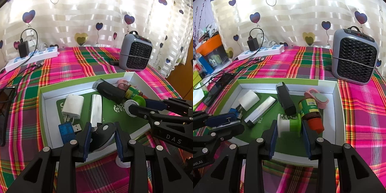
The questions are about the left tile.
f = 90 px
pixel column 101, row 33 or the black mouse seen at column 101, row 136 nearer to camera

The black mouse seen at column 101, row 136

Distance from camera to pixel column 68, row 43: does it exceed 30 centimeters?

Yes

